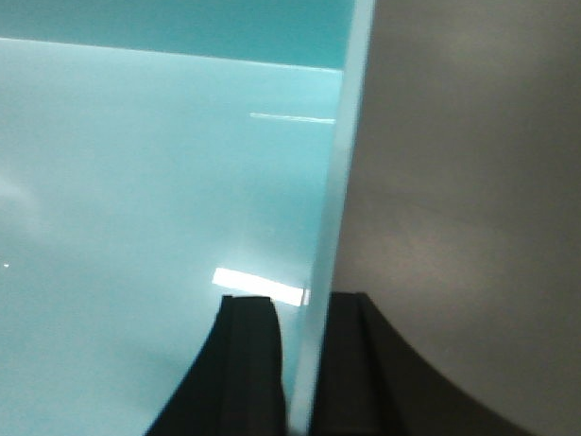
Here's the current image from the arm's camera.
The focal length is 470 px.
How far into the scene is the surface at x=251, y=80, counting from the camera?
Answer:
8.3 inches.
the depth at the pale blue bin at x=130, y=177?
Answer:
8.5 inches.
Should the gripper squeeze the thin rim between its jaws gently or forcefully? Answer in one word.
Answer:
Gently
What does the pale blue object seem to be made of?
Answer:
Smooth, shiny plastic
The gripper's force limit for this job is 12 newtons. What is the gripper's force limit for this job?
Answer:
12 newtons
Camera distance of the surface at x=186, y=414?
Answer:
2.9 inches.
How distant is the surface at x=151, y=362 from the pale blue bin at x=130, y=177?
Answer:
3.3 inches.
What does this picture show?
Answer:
A close-up of two dark gripper jaws on either side of the edge of a pale blue, smooth-walled object, with a plain grey-brown surface to the right.
